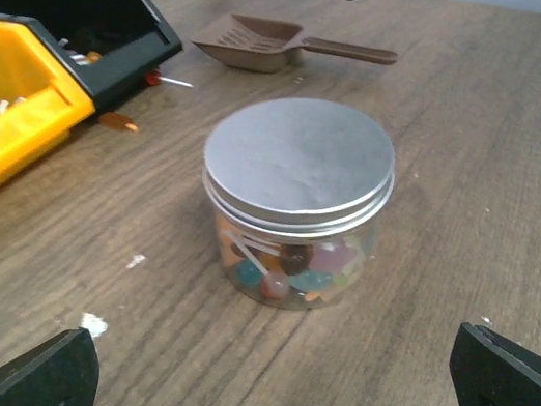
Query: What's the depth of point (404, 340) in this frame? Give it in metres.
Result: Roughly 0.182 metres
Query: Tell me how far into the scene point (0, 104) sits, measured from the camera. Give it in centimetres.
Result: Roughly 31.2 centimetres
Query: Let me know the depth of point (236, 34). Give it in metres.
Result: Roughly 0.442 metres
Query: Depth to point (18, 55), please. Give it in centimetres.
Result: Roughly 27.4 centimetres
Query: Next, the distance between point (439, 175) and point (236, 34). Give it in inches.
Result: Roughly 11.1 inches
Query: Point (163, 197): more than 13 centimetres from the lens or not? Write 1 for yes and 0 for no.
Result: 1
